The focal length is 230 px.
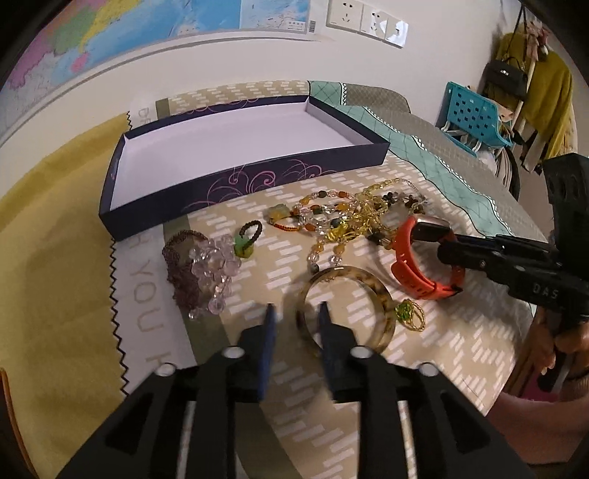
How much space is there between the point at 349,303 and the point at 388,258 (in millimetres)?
52

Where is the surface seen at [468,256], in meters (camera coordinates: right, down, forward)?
(0.125, 0.001, 0.128)

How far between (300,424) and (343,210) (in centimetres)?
15.6

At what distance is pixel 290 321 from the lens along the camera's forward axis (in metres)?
0.128

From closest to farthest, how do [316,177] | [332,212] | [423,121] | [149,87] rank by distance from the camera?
[332,212], [316,177], [149,87], [423,121]

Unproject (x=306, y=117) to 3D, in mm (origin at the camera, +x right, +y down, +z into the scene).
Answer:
(18, -219, 313)

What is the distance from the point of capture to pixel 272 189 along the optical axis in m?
0.197

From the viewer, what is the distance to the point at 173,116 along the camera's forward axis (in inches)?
9.28

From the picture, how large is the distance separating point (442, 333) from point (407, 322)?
0.030 metres

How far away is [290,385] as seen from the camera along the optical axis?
0.348ft

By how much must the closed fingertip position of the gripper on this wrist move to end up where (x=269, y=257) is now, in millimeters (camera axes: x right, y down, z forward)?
(-17, -33, 23)

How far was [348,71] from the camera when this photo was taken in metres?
0.383

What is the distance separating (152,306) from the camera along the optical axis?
122mm

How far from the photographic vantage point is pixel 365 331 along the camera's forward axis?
12.8 centimetres

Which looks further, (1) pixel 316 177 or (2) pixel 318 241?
(1) pixel 316 177

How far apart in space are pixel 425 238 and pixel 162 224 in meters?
0.212

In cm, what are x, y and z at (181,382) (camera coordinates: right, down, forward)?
(-4.0, 4.5, 6.3)

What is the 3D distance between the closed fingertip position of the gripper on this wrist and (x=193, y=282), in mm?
66

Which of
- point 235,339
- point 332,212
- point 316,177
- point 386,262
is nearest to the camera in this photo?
point 235,339

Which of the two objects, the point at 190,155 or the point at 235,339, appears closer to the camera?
the point at 235,339

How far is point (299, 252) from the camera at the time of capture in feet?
0.520

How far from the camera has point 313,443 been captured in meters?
0.084

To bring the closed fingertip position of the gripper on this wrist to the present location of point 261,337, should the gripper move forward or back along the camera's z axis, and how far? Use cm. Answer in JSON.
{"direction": "back", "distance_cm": 4.3}

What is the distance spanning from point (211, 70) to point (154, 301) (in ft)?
1.253

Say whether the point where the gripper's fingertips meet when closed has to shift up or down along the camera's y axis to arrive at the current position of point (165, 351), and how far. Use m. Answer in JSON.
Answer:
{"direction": "down", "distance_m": 0.022}

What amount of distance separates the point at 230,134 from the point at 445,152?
14.29 inches

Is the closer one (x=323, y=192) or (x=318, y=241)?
(x=318, y=241)
